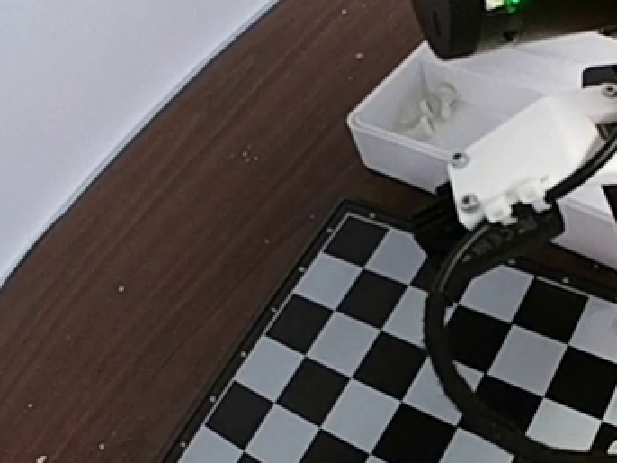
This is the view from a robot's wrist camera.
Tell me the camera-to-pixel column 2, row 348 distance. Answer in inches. 17.9
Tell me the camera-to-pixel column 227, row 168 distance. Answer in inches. 19.0
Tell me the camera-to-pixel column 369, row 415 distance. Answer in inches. 11.7
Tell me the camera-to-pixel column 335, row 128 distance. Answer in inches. 18.5
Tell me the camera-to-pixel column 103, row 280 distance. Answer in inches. 17.9
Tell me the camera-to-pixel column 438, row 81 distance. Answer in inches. 17.2
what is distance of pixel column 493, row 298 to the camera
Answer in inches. 12.4
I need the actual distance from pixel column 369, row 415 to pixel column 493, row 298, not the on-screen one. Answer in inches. 3.6
